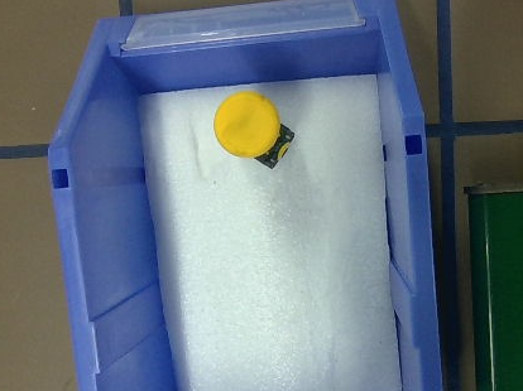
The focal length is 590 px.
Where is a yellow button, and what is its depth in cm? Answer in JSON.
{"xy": [248, 119], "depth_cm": 33.6}
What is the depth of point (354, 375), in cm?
42.8
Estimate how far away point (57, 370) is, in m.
0.47
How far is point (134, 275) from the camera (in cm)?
39.0
